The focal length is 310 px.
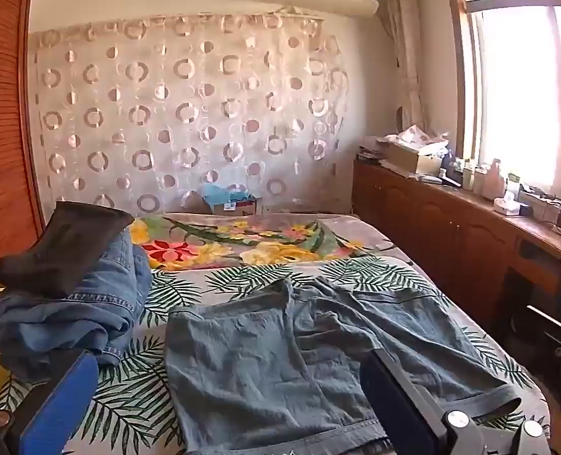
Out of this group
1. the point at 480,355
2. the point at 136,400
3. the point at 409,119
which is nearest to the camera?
the point at 136,400

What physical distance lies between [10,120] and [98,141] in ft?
3.410

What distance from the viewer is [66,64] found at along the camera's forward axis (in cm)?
156.0

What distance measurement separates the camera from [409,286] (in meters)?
0.529

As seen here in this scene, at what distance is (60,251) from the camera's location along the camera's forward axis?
0.315 m

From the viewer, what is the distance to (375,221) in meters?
2.195

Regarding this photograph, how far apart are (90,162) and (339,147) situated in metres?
1.784

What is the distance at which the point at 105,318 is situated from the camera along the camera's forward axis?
281 mm

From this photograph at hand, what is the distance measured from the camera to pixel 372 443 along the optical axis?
23.4 centimetres

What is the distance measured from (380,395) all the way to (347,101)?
95.10 inches

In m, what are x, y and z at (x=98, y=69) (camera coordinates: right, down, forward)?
(-1.136, -1.107, 1.654)

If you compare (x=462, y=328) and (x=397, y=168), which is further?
(x=397, y=168)

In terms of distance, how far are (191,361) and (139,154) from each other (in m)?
1.922

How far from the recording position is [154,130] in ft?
6.263

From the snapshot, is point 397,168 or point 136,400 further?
point 397,168

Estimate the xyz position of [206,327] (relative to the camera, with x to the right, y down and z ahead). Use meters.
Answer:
(-0.089, 0.122, 0.362)

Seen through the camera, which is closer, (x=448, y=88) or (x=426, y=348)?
(x=426, y=348)

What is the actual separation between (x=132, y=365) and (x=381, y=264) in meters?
0.482

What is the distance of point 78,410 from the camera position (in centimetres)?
7.3

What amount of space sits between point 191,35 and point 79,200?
1.387 m

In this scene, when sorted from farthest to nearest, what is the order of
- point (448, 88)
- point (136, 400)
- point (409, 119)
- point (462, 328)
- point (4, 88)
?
point (409, 119)
point (448, 88)
point (4, 88)
point (462, 328)
point (136, 400)

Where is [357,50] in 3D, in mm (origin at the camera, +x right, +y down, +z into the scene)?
(646, -1385, 2134)

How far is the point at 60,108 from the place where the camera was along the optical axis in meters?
1.640
